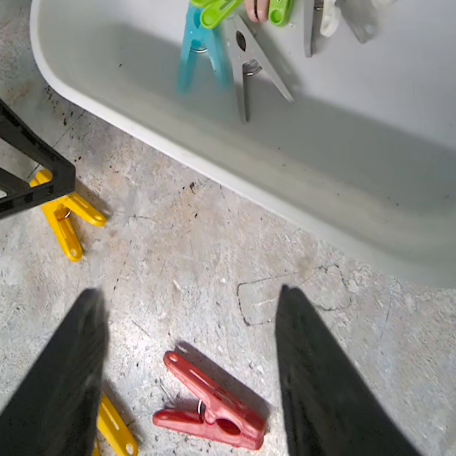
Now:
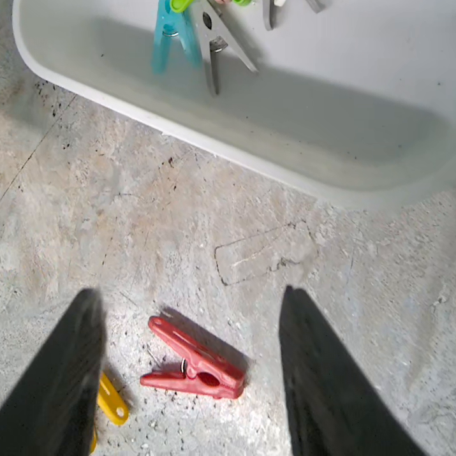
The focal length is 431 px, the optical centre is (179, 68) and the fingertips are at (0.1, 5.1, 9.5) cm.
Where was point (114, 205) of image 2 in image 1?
[128, 227]
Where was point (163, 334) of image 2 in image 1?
[178, 372]
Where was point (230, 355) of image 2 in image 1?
[251, 401]
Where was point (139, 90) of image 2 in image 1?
[159, 107]
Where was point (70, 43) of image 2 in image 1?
[86, 49]
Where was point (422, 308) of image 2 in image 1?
out of view
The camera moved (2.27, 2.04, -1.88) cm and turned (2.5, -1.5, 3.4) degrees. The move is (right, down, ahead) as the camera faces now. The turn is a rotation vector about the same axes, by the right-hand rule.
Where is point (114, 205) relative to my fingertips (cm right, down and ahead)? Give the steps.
Match in image 1: (128, 227)
Lens distortion: small
With the camera's turn undone = (128, 227) rotated by (-2.5, 1.5, -3.4) degrees = (149, 251)
Disparity in y = 251 - 205 = 46 px
Pixels from centre = 251 - 68 = 183 px
Depth = (focal length * move down - pixels from centre * move ahead) / disparity = (431 * 2.04 - 183 * (-1.88)) / 46 = (879.24 - (-344.04)) / 46 = 1223.28 / 46 = 26.6 cm
Right of the camera ≈ -4.0 cm
Down from the camera ≈ 7.8 cm
Offset = (right, down, depth) - fingertips = (-4.0, 7.8, 26.6) - (0.1, 5.1, 9.5) = (-4.1, 2.7, 17.1) cm
Between the fingers? no
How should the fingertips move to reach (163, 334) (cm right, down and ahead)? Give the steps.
Match in image 1: (178, 372)
Lens distortion: small
With the camera's turn undone = (178, 372) rotated by (-2.5, 1.5, -3.4) degrees = (209, 401)
Disparity in y = 401 - 334 = 67 px
Pixels from centre = 401 - 68 = 333 px
Depth = (focal length * move down - pixels from centre * move ahead) / disparity = (431 * 2.04 - 333 * (-1.88)) / 67 = (879.24 - (-626.04)) / 67 = 1505.28 / 67 = 22.5 cm
Right of the camera ≈ -0.8 cm
Down from the camera ≈ 13.0 cm
Offset = (right, down, depth) - fingertips = (-0.8, 13.0, 22.5) - (0.1, 5.1, 9.5) = (-0.9, 7.9, 13.0) cm
Between the fingers? no
